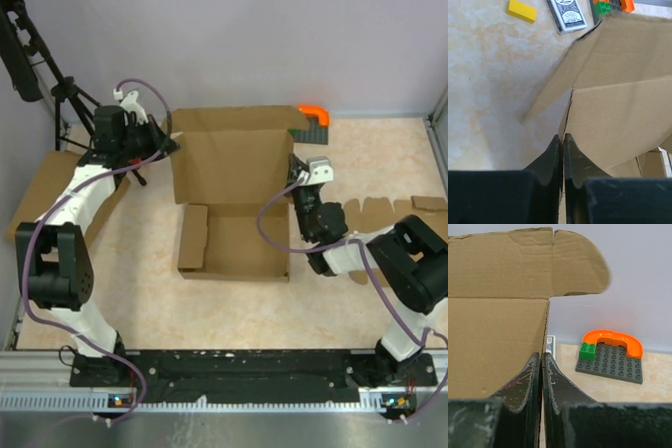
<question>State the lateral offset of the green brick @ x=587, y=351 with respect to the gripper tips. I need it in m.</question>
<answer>Taken left-right from the claw, the green brick @ x=587, y=351 is located 0.085 m to the right.</answer>
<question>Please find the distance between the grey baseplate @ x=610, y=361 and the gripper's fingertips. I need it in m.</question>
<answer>The distance from the fingertips to the grey baseplate @ x=610, y=361 is 0.338 m.</answer>
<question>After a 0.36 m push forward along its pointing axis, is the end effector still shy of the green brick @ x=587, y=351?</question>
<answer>No</answer>
